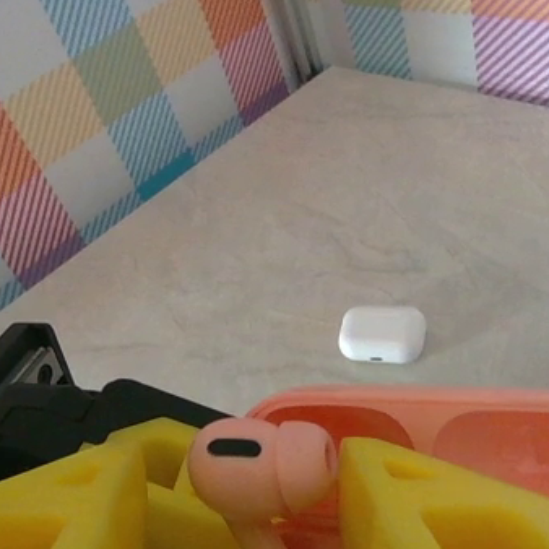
1. Tell me whether the closed white case at (384,333) has to head closer to the camera or farther from the camera to reach the open reddish-orange charging case at (502,445).
Closer
2. Is the closed white case at (384,333) too big across to fit between gripper fingers set to 0.06 m? Write 1 for yes and 0 for no.
0
3. Move the open reddish-orange charging case at (502,445), not the camera: which way, horizontally, gets it centred in the image?
Left
4. Which way must the closed white case at (384,333) move to be centred horizontally in the photo, right or left?
Left
